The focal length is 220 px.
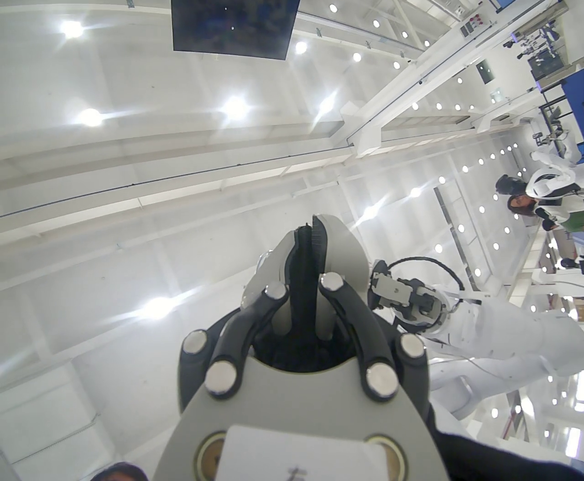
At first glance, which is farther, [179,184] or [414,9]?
[414,9]

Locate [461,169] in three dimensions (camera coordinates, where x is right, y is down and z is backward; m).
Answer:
(4.681, -1.681, -6.058)

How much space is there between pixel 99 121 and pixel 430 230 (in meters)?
6.584

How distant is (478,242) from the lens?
18.183 ft

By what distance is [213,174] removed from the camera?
10.428ft

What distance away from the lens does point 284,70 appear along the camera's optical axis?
412.3 cm

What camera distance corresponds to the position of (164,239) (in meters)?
3.001

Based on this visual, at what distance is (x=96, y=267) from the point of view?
260.8 centimetres

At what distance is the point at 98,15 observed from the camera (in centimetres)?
260.9

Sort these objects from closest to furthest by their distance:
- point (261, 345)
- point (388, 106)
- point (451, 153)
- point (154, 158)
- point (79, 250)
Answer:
1. point (261, 345)
2. point (79, 250)
3. point (154, 158)
4. point (388, 106)
5. point (451, 153)

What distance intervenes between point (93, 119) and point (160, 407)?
388.9 centimetres

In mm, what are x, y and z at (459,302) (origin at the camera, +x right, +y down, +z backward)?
(268, 124, -351)

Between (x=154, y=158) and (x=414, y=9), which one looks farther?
(x=414, y=9)

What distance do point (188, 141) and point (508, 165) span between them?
30.464ft

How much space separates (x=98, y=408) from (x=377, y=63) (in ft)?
26.845

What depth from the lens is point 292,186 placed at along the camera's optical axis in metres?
4.053

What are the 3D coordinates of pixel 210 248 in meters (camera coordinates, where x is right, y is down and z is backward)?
(-1.312, 0.304, -3.221)

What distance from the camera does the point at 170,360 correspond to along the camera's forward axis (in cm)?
264.0

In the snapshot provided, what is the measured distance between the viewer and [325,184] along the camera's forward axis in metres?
4.298

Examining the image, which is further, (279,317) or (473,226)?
(473,226)

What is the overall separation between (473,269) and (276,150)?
217.95 inches

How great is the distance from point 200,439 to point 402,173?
5988 millimetres

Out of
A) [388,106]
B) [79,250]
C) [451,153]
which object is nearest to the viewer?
[79,250]
